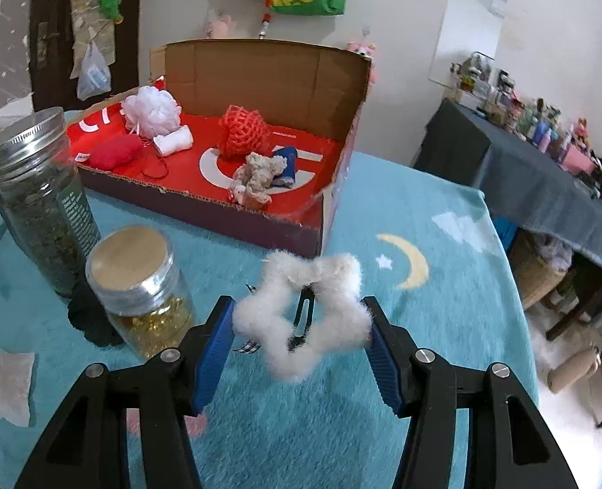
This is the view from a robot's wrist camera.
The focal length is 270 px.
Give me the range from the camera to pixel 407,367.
73 millimetres from the camera.

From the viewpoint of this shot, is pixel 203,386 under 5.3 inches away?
Yes.

